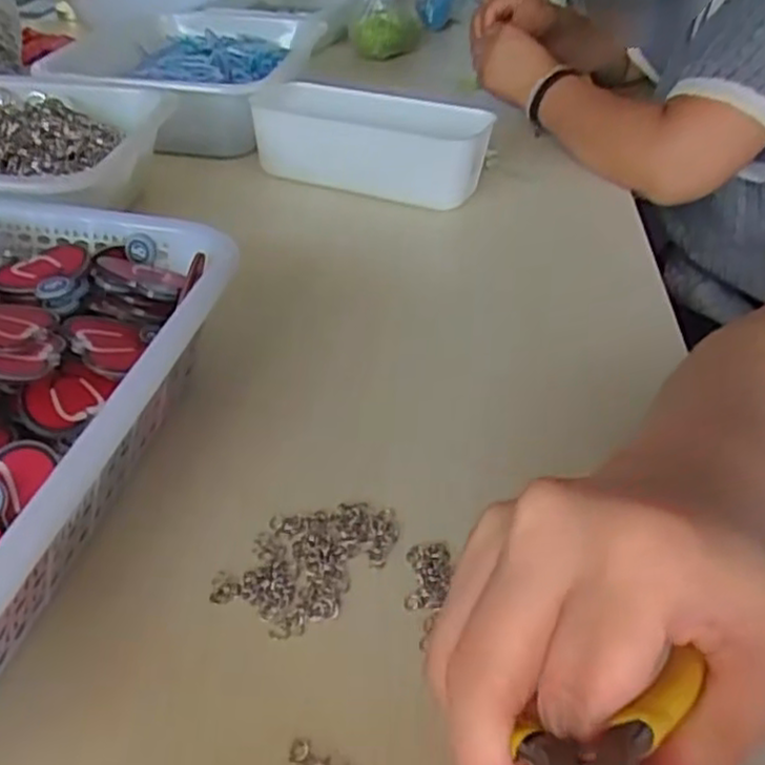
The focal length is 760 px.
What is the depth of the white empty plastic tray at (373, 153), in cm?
71.8
